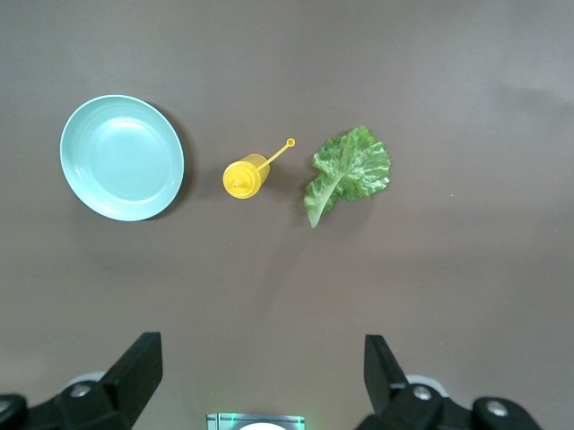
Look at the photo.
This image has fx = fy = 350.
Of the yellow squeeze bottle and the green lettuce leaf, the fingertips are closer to the yellow squeeze bottle.
